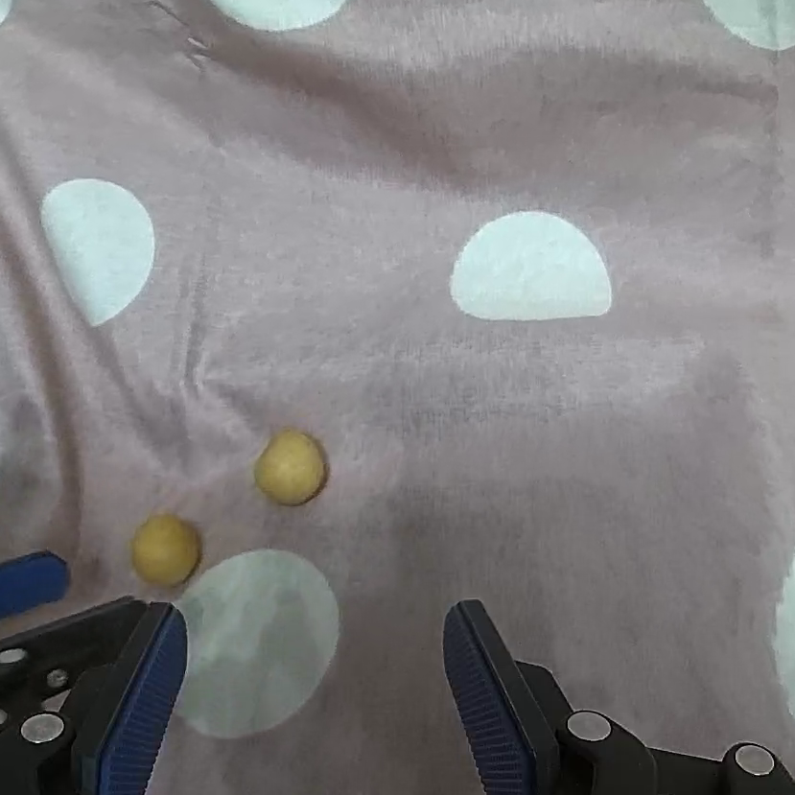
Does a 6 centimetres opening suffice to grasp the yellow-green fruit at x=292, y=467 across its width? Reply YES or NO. YES
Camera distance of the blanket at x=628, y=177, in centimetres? approx. 20.4 centimetres
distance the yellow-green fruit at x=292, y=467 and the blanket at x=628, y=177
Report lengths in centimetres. approx. 18.6 centimetres
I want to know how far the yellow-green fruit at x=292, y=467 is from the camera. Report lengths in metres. approx. 0.215 metres
